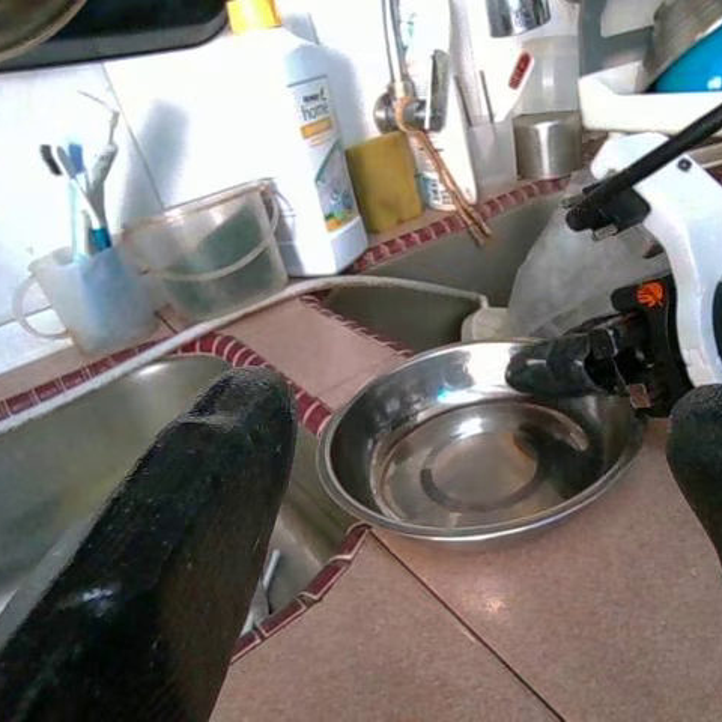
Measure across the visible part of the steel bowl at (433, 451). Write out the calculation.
Physical size ≈ 14.2 cm
Endpoints: (321, 473), (632, 413)
Size in pixels = √((632 - 321)² + (473 - 413)²) = 317 px
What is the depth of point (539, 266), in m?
0.653
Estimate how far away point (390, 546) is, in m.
0.259
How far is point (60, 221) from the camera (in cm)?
50.3
